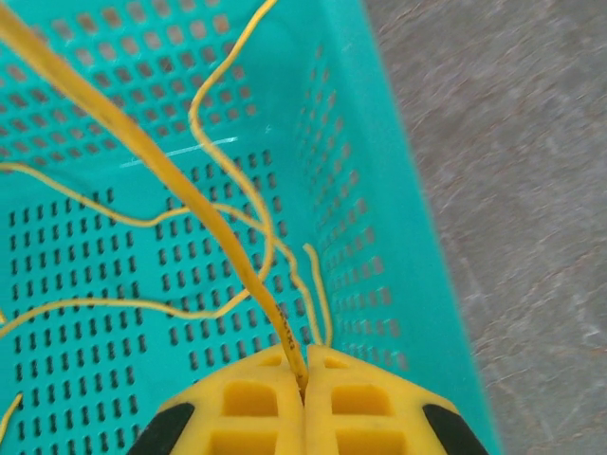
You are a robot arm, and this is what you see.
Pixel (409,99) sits 23 centimeters from the camera.
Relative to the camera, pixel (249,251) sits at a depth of 21 centimeters.
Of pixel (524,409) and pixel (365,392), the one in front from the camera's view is pixel (365,392).
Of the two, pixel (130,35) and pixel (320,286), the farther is pixel (320,286).
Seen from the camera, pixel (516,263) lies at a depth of 21 centimeters.
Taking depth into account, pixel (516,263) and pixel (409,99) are 12 centimeters apart.
